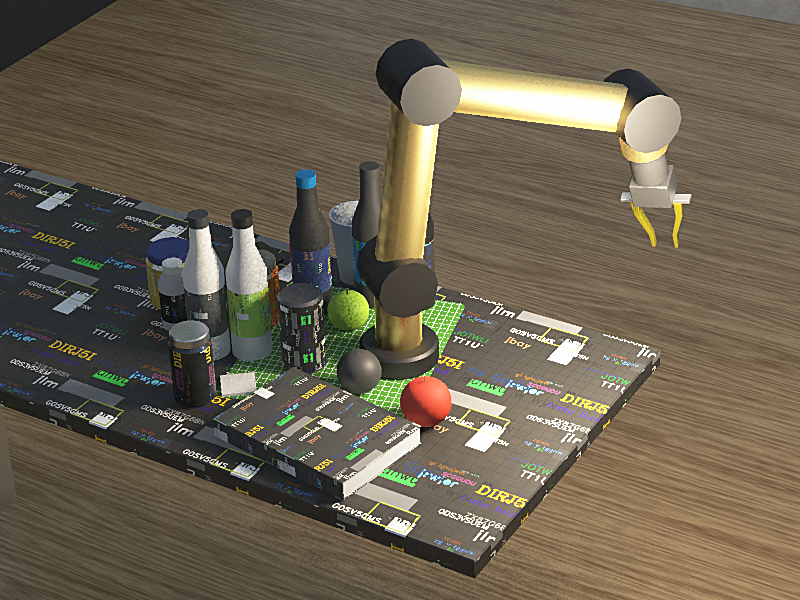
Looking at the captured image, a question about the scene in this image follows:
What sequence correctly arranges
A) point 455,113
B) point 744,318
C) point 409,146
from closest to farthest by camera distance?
point 409,146, point 744,318, point 455,113

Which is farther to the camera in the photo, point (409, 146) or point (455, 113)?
point (455, 113)

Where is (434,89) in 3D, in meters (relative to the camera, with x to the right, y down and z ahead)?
(0.046, -0.281, 2.483)

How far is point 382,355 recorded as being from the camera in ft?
8.818

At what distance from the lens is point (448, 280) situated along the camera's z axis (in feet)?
14.802

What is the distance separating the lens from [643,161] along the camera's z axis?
2.650 m

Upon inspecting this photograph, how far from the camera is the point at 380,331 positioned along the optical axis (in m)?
2.692

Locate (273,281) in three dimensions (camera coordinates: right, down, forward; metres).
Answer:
(-0.189, -0.028, 2.784)

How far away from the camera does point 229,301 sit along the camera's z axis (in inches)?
106.81

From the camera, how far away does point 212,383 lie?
2643 millimetres

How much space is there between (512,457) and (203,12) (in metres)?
3.724

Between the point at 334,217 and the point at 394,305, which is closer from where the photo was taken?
the point at 394,305

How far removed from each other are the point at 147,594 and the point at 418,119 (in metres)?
1.416

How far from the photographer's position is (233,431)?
2.554 metres

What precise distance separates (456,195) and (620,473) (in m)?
1.262

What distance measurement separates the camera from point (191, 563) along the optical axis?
11.883ft

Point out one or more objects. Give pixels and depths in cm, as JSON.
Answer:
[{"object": "book", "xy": [318, 432], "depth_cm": 253.8}, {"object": "ball", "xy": [359, 371], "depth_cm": 262.7}]

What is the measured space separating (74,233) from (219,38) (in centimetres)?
279.9
